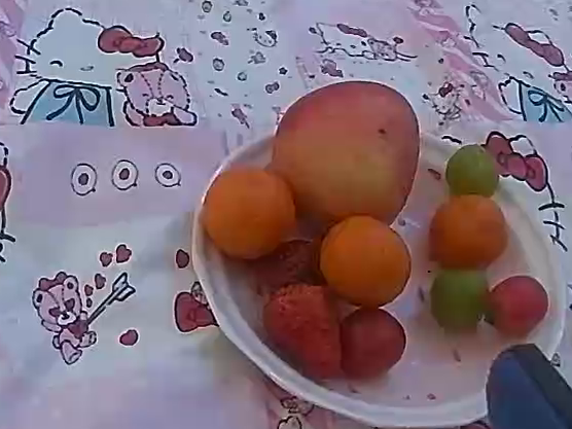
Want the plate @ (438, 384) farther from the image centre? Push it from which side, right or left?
left
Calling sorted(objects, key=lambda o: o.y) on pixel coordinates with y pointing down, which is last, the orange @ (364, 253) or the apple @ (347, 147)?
the orange
